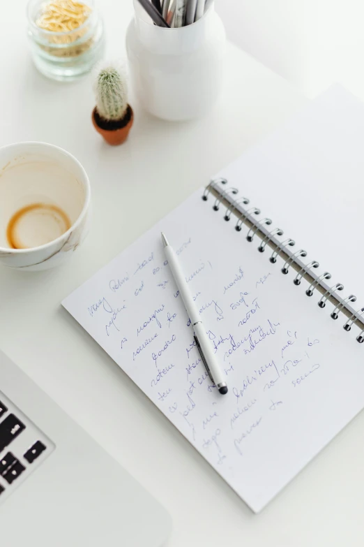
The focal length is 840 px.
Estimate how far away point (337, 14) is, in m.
0.927
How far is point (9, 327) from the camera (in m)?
0.685
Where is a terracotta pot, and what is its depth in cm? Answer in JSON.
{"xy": [114, 133], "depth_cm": 73.2}
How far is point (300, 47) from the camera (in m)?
0.896
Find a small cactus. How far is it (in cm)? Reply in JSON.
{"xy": [111, 92], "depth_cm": 70.1}
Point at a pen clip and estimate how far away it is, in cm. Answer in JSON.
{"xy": [203, 358], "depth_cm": 66.2}
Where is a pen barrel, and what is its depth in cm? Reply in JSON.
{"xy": [182, 285], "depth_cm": 68.3}
